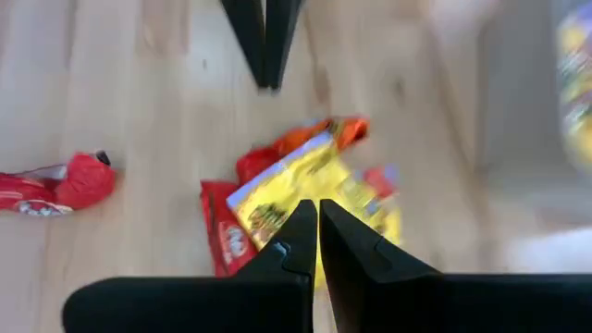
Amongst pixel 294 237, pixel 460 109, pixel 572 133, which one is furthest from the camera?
pixel 460 109

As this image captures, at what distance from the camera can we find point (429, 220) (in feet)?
0.734

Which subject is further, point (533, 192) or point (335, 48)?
point (335, 48)

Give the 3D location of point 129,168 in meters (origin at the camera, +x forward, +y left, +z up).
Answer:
(0.208, 0.114, -0.002)

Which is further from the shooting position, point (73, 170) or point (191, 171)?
point (191, 171)

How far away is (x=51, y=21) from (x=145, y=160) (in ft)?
0.460

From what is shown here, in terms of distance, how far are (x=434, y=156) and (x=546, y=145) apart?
74 mm

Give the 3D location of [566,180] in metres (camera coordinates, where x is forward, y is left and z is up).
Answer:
(0.174, -0.159, -0.009)

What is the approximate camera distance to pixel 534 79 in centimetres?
19.6

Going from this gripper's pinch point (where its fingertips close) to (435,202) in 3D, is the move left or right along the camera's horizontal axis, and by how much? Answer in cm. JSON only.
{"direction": "right", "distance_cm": 9.7}

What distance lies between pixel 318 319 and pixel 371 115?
15.6cm

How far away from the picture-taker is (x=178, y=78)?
0.232 meters

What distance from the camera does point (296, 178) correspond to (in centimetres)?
19.2

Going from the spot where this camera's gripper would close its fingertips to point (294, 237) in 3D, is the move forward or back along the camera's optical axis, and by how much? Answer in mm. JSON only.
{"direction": "back", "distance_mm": 33}

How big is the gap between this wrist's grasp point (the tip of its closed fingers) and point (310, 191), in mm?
81

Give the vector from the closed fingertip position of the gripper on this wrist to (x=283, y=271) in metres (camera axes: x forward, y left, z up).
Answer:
(-0.049, 0.013, -0.003)

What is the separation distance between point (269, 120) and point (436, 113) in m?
0.140

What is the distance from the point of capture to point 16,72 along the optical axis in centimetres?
21.8

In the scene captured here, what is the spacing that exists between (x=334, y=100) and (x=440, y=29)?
0.134 metres

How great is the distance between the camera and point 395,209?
22.2 cm

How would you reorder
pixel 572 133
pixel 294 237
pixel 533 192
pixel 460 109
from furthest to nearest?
1. pixel 460 109
2. pixel 533 192
3. pixel 572 133
4. pixel 294 237

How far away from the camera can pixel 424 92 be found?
0.841 feet

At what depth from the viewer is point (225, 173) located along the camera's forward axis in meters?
0.215

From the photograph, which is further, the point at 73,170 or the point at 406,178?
the point at 406,178

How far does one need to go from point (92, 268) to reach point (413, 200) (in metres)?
0.224

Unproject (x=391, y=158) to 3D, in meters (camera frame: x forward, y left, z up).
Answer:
(0.235, -0.076, 0.005)

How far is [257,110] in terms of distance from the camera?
0.763ft
